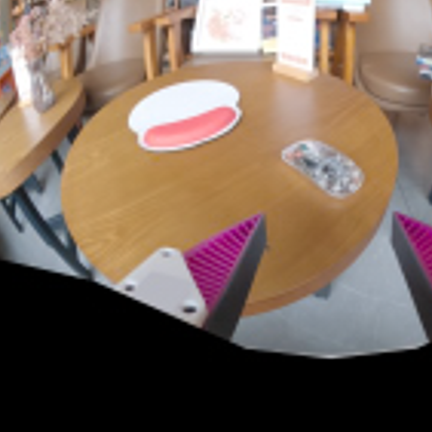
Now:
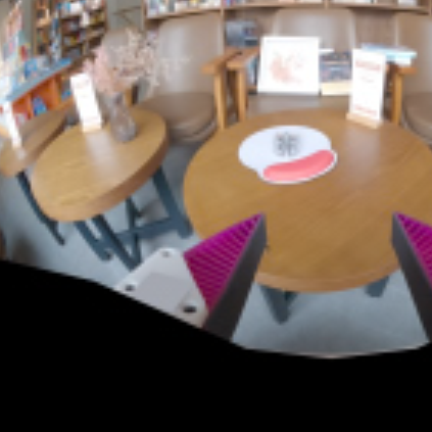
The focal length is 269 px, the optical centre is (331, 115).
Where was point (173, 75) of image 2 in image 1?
[113, 42]
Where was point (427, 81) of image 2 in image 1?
[389, 39]
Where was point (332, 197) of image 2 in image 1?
[216, 172]
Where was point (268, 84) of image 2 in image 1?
[204, 43]
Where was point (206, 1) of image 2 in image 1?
out of view
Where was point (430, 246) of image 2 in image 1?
on the gripper
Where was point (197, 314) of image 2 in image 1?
on the gripper
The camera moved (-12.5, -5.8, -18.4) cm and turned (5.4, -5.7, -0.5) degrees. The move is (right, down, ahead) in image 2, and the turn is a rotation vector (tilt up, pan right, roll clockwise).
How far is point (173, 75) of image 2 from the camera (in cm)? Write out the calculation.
Match in image 1: (113, 42)
Lens distortion: too large to triangulate
Depth ≈ 131.7 cm
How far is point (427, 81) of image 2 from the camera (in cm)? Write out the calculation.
Match in image 1: (389, 39)
Lens distortion: too large to triangulate
Depth ≈ 139.1 cm
